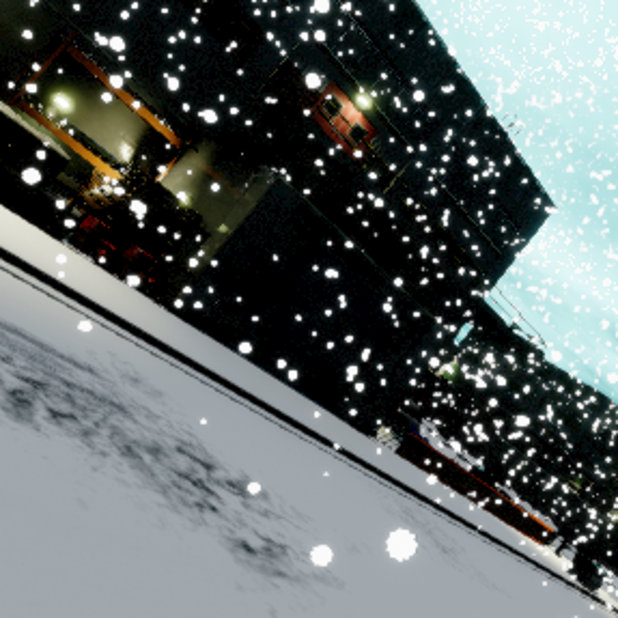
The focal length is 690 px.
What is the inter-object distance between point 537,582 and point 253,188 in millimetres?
16263

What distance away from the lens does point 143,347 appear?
50.4ft

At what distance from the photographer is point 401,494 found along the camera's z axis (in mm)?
20274

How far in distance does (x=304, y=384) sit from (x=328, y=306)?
284 centimetres

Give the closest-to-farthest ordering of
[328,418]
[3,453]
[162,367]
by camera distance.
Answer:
[3,453] → [162,367] → [328,418]

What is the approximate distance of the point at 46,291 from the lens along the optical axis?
1421cm

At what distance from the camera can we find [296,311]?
22.8 meters

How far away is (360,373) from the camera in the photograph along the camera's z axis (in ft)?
80.2

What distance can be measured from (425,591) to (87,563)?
7848mm

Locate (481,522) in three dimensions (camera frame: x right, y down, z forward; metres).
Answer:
(6.60, 8.18, 25.10)

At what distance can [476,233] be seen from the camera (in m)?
34.7

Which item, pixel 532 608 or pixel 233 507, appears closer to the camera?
pixel 233 507

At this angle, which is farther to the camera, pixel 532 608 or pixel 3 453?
pixel 532 608

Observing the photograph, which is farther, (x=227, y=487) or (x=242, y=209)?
(x=242, y=209)

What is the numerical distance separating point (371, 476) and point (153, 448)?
34.6ft

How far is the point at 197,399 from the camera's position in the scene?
14.4 metres

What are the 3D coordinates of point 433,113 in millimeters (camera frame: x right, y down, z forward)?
(5406, -8155, 29010)

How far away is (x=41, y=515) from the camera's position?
6.62 metres

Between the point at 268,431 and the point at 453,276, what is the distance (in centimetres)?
1722

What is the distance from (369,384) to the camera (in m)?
24.8

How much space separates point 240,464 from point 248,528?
2665mm

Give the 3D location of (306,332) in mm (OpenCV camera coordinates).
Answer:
(114, 845, 23289)

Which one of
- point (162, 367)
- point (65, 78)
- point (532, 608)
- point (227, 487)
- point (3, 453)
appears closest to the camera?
point (3, 453)
